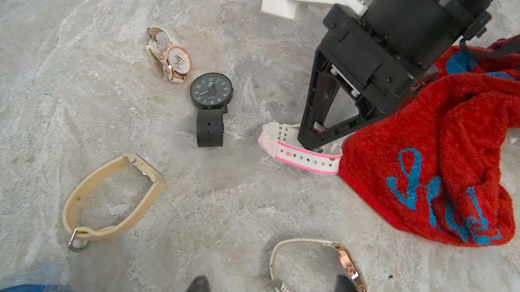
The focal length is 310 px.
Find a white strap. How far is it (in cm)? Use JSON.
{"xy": [277, 141], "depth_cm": 26.1}
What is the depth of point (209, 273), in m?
0.227
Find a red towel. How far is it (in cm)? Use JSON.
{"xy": [420, 164], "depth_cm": 26.1}
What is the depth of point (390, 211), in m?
0.247
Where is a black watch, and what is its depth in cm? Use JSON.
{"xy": [211, 86], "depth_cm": 29.5}
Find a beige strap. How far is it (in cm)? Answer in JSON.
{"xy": [100, 176], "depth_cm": 24.9}
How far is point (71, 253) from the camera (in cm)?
23.3
